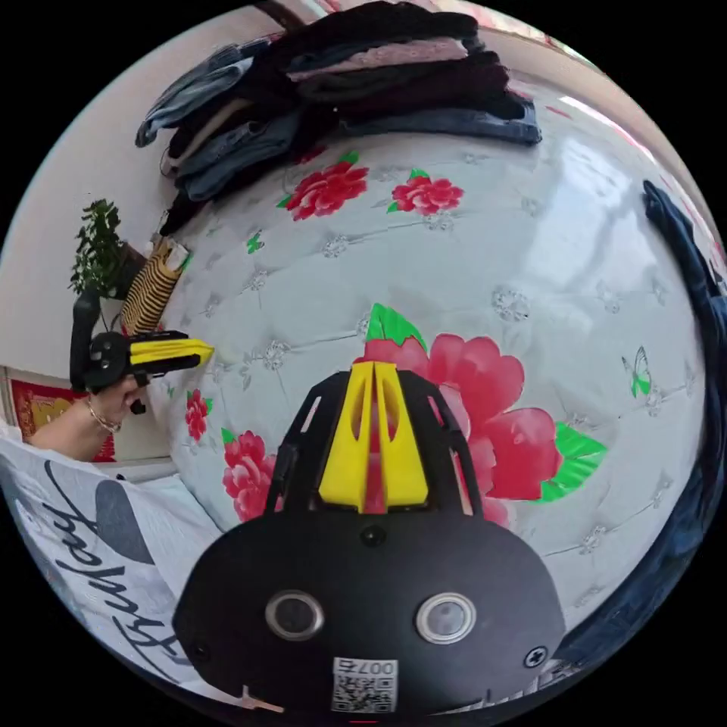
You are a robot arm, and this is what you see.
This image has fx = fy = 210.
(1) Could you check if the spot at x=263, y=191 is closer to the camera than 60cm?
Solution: yep
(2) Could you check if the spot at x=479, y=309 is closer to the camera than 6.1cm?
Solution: nope
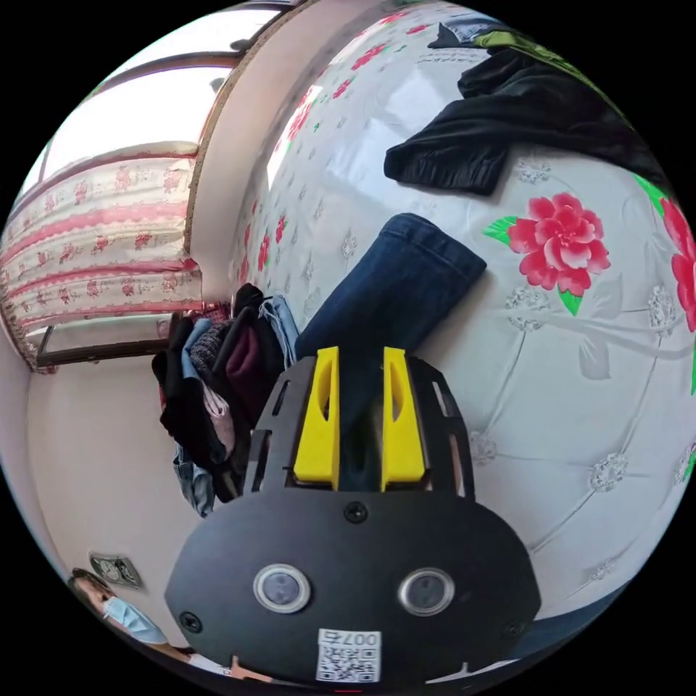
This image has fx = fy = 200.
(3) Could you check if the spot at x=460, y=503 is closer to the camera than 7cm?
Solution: yep
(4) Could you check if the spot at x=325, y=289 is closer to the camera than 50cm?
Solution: yep
